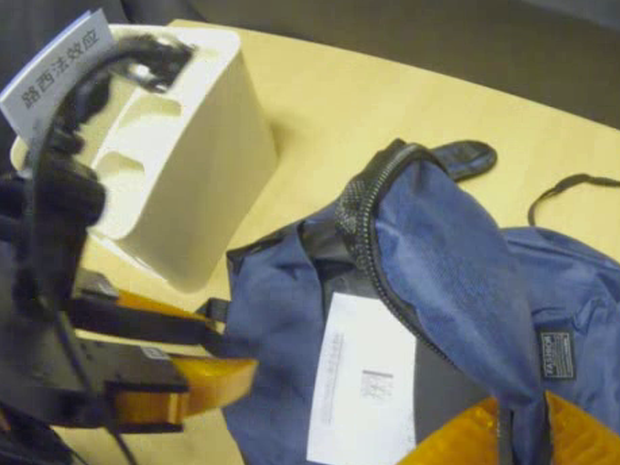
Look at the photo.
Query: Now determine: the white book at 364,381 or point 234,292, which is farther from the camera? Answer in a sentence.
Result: Comparing how far the white book at 364,381 and point 234,292 are from the camera, the farther is point 234,292.
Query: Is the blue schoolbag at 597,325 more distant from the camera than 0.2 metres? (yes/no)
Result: yes
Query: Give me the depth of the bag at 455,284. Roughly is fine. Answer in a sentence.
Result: The distance from the camera to the bag at 455,284 comes out to 0.12 metres.
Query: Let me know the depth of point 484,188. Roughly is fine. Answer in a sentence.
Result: In camera coordinates, point 484,188 has a depth of 0.48 metres.
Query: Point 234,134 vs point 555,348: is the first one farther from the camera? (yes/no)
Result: yes
